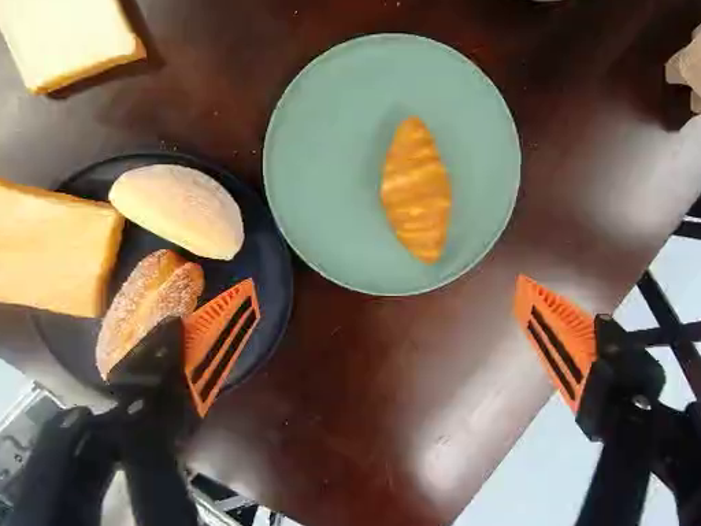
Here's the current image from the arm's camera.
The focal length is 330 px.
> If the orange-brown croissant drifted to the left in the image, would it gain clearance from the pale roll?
no
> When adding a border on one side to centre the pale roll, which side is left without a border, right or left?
right
